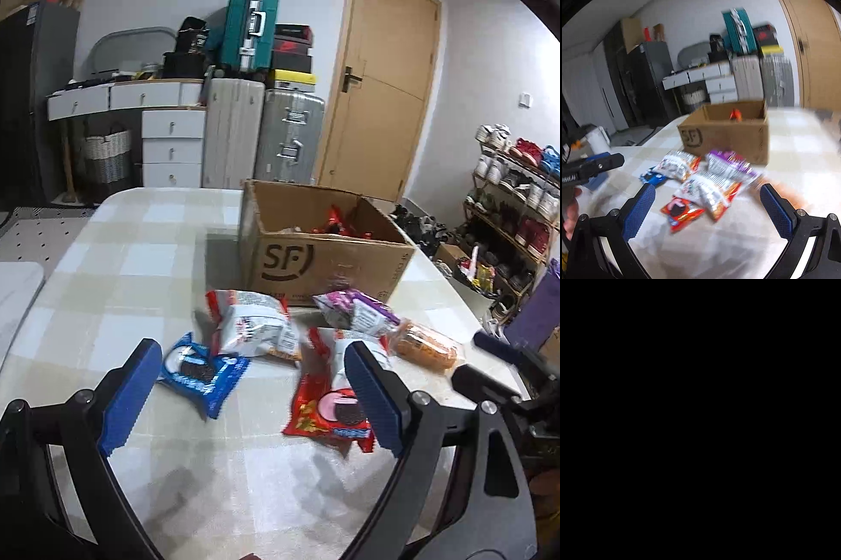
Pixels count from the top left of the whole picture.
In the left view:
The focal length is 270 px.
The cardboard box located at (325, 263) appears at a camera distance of 0.335m.
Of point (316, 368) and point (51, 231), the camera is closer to point (316, 368).
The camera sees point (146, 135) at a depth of 1.366m.
